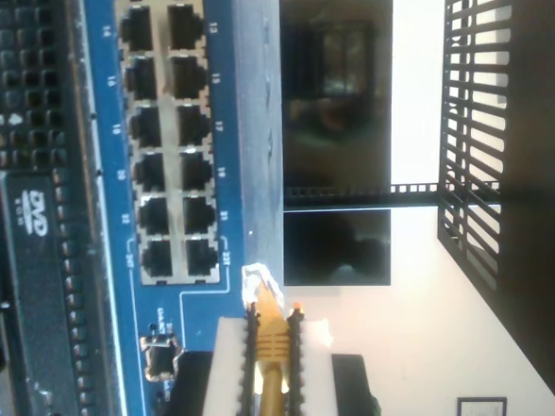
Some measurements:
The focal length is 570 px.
Straight-line distance, the surface at column 485, row 178 to the point at column 168, row 142 in centimeters? No need to be exact. Spell it out.
thirty-two centimetres

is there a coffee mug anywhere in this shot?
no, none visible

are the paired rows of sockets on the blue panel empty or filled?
empty

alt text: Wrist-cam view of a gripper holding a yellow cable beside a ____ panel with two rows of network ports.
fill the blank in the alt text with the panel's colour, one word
blue

Order the point at column 168, row 142 and the surface at column 413, row 242 by distance to the camera: which is closest?
the point at column 168, row 142

